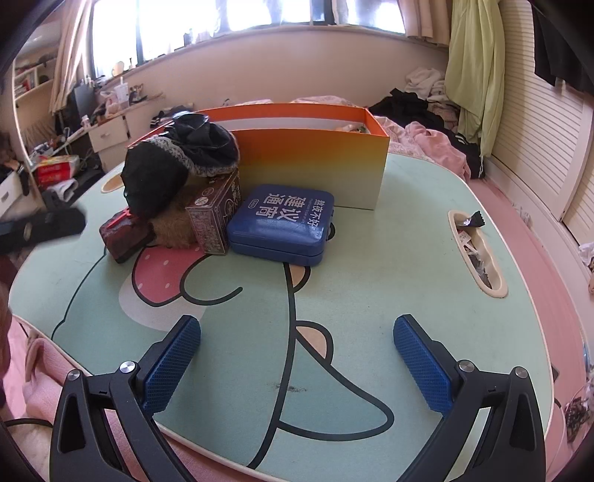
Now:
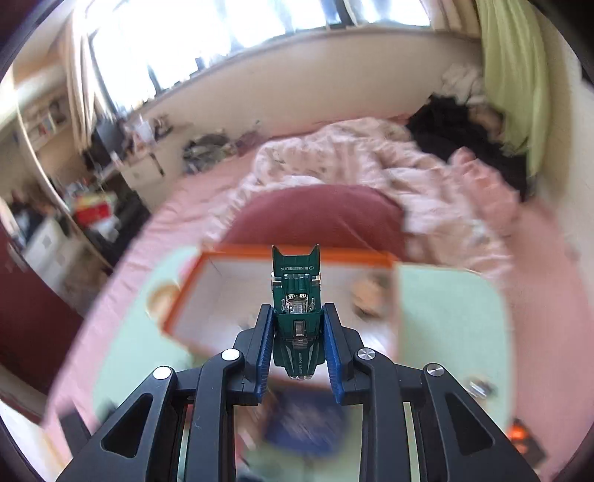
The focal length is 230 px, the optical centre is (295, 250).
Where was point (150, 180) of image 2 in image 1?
[115, 142]
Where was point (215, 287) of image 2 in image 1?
hidden
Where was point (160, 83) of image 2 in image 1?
[144, 54]
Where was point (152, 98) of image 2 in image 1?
[133, 67]
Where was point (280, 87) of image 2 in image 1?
[255, 69]
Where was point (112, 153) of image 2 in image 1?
[83, 116]
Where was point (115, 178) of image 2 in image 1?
[81, 139]
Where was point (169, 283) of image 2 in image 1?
hidden
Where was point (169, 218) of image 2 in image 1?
hidden
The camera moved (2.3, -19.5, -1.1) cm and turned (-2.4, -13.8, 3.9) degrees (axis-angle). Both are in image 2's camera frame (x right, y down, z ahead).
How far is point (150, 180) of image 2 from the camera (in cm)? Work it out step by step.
In image 1: (115, 142)
Lens distortion: too large to triangulate
Estimated depth: about 115.0 cm
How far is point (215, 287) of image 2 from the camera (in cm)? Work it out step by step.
In image 1: hidden, so can't triangulate
Estimated depth: about 30.5 cm
